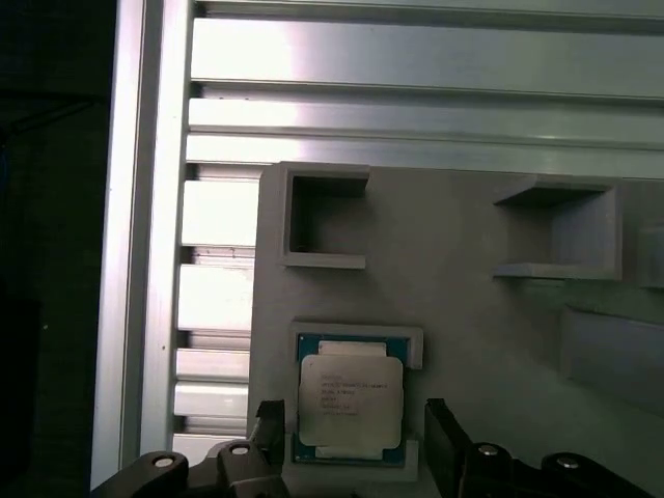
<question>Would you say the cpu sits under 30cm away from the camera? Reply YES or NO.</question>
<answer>YES</answer>
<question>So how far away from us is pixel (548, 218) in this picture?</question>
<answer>18.8cm</answer>
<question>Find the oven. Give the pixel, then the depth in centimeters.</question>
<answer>This photo doesn't show any oven.</answer>
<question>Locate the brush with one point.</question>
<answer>No brush in view, so I can't say.</answer>
